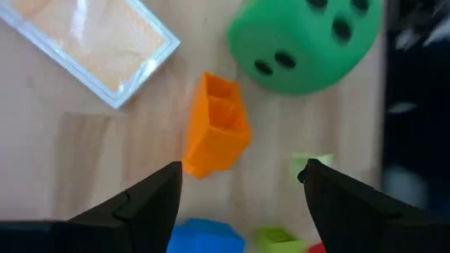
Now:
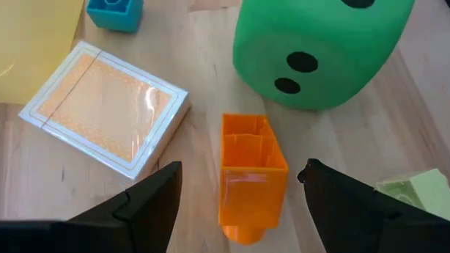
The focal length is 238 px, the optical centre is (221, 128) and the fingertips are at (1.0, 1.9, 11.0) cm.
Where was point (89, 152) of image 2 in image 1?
[72, 71]
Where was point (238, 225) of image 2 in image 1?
[197, 166]
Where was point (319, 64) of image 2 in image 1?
[296, 66]
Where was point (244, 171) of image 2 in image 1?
[221, 133]
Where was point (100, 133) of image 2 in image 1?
[87, 56]
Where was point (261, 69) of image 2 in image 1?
[250, 48]
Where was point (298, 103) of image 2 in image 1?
[265, 83]
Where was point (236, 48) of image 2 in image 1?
[236, 23]
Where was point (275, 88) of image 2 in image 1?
[253, 65]
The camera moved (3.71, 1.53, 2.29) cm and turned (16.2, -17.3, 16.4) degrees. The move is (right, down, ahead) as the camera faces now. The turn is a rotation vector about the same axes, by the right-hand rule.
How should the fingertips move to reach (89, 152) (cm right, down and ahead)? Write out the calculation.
Match in image 1: (72, 71)
Lens distortion: small
Corrected for the turn = (72, 71) rotated by (-16.2, 17.3, -16.4) degrees = (159, 171)
Shift in x = 159 - 89 = 70 px
Pixels from centre = 159 - 221 = -62 px
Depth = (focal length × move right - pixels from centre × move ahead) / shift = (238 × 3.71 - (-62) × 2.29) / 70 = (882.98 - (-141.98)) / 70 = 1024.96 / 70 = 14.6 cm
Right of the camera = (x - centre x) × depth / focal length = (89 - 221) × 14.6 / 238 = -8.1 cm
Down from the camera = (y - centre y) × depth / focal length = (152 - 128) × 14.6 / 238 = 1.5 cm
From the fingertips = (right, down, depth) - fingertips = (-8.1, 1.5, 14.6) - (1.0, 1.9, 11.0) = (-9.1, -0.4, 3.6) cm
Between the fingers? no
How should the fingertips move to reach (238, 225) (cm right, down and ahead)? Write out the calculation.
Match in image 1: (197, 166)
Lens distortion: small
Corrected for the turn = (197, 166) rotated by (-16.2, 17.3, -16.4) degrees = (294, 237)
Shift in x = 294 - 238 = 56 px
Pixels from centre = 294 - 221 = 73 px
Depth = (focal length × move right - pixels from centre × move ahead) / shift = (238 × 3.71 - 73 × 2.29) / 56 = (882.98 - 167.17) / 56 = 715.81 / 56 = 12.8 cm
Right of the camera = (x - centre x) × depth / focal length = (238 - 221) × 12.8 / 238 = 0.9 cm
Down from the camera = (y - centre y) × depth / focal length = (225 - 128) × 12.8 / 238 = 5.2 cm
From the fingertips = (right, down, depth) - fingertips = (0.9, 5.2, 12.8) - (1.0, 1.9, 11.0) = (-0.1, 3.3, 1.8) cm
Between the fingers? no
